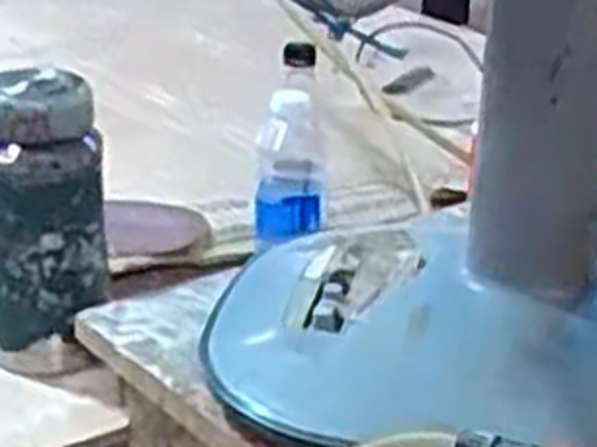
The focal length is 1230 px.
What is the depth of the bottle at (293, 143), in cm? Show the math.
Edges: (289, 41), (288, 239)
Physical size ≈ 16.5 cm
Size in pixels = √((289 − 288)² + (239 − 41)²) = 198 px
Distance = focal length × physical size / size in pixels = 1230 × 16.5 / 198 = 102.5 cm
